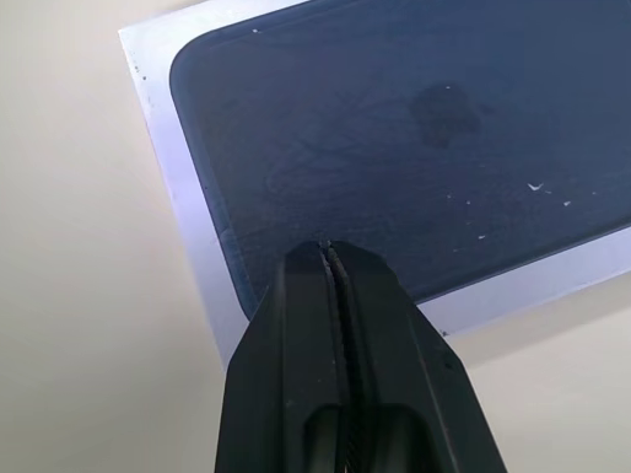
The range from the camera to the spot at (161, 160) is 11.3 centimeters.
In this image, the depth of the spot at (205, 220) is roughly 10.3 centimeters.
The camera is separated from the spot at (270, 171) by 10.3 centimeters.
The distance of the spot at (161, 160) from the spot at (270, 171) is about 2.9 centimeters.
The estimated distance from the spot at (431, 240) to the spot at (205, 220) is 4.8 centimeters.
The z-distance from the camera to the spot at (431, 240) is 10.3 centimeters.
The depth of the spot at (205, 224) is 10.3 centimeters.
